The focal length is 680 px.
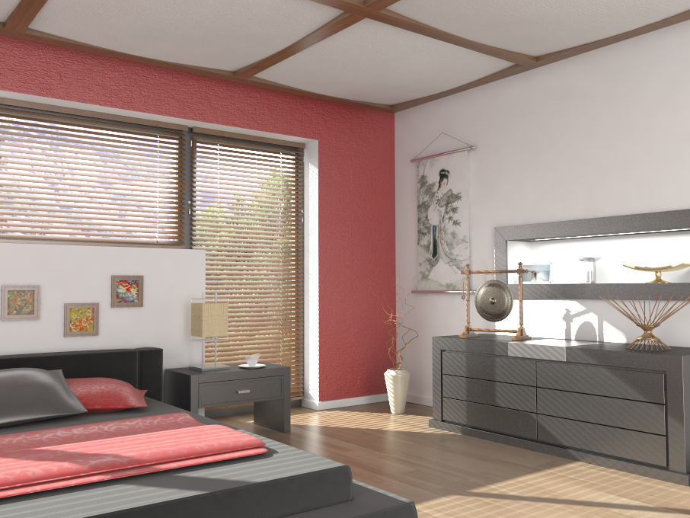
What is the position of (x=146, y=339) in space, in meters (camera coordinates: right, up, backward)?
(-1.27, -0.51, -4.32)

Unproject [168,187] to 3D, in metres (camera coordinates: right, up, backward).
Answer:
(-1.24, 0.50, -4.73)

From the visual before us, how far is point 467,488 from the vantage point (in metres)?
3.15

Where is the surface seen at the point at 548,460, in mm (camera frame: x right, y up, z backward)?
(1104, -1091, -3664)

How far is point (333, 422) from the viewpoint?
4.73 m

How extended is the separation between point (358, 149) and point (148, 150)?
1.72 m

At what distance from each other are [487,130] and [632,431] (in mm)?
2417

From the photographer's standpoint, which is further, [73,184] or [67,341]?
[73,184]

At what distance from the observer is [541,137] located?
458cm

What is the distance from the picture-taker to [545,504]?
2918mm

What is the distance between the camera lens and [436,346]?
14.9ft

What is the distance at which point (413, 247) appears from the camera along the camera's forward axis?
5576mm

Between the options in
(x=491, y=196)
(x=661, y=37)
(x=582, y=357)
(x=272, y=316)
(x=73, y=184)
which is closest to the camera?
(x=582, y=357)

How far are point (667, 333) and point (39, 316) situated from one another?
3621mm

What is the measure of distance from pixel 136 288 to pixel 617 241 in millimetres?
3109

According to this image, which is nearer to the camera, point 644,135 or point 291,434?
point 644,135

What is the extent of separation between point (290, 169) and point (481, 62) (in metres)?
1.81

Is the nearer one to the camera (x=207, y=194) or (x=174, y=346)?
(x=174, y=346)

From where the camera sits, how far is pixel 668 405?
328 cm

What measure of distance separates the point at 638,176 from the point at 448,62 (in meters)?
1.34

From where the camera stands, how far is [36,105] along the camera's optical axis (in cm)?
421

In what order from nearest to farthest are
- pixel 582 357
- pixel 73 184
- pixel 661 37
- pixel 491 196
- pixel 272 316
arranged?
pixel 582 357 → pixel 661 37 → pixel 73 184 → pixel 491 196 → pixel 272 316

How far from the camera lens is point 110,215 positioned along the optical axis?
4546mm
